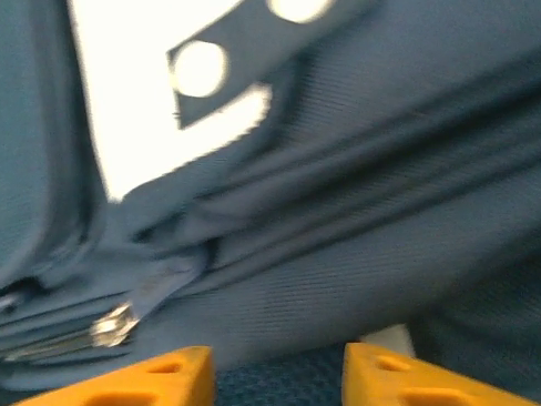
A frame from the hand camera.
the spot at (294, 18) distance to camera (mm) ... 91
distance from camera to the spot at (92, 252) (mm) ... 135
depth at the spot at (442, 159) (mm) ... 82
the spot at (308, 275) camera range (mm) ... 99
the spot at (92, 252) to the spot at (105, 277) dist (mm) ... 9
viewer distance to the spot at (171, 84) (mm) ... 112
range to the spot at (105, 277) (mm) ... 132
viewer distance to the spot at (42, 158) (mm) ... 127
